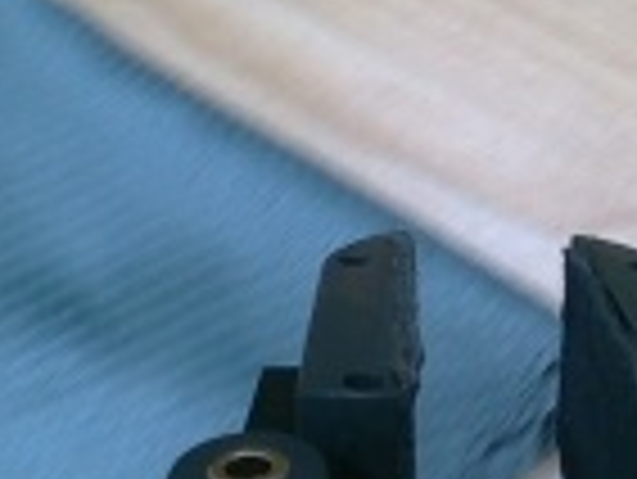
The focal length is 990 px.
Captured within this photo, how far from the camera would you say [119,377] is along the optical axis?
0.157m

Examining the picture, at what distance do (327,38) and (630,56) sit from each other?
59 millimetres

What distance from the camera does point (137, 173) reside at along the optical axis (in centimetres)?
18.3

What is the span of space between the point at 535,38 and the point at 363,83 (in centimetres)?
3.4

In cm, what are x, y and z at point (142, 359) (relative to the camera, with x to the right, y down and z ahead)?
(-2.7, 1.9, 15.8)

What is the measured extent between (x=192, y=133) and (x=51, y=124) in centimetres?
2.8

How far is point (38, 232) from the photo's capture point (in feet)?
0.582

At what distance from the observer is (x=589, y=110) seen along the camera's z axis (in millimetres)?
174

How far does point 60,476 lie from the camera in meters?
0.149

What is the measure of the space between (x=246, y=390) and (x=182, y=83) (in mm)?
72

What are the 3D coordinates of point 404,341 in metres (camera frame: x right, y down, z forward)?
(0.007, 0.008, 0.081)

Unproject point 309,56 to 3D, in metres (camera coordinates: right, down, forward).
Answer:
(-0.001, -0.036, 0.195)

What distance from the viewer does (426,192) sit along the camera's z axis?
170 mm

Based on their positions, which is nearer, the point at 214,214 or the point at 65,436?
the point at 65,436

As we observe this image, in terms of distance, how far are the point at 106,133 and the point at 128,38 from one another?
27mm

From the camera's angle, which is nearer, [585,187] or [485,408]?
[485,408]

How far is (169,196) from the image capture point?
0.178 meters

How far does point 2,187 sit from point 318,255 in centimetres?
6.2

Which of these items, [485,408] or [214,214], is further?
[214,214]

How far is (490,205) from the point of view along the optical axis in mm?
166

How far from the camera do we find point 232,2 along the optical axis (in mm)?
208
